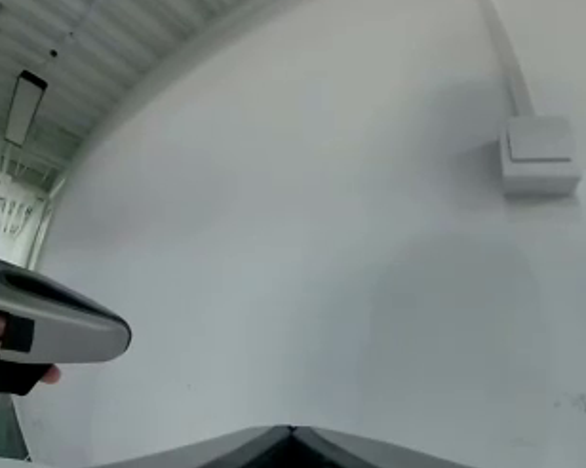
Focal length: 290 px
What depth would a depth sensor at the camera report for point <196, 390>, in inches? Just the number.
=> 17.5
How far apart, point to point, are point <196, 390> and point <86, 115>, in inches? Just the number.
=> 109.9
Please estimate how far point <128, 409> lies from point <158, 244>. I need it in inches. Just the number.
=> 16.4
